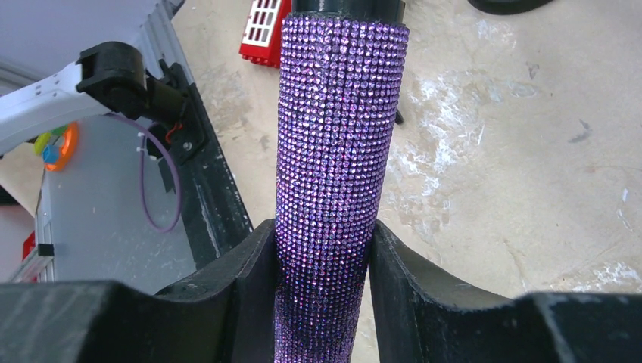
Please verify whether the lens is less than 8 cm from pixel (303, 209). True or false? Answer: false
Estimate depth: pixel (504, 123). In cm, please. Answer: 29.7 cm
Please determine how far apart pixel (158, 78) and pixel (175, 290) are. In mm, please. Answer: 665 mm
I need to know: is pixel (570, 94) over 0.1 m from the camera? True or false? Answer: true
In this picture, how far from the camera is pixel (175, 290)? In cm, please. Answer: 6.9 cm
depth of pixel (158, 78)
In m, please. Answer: 0.623 m
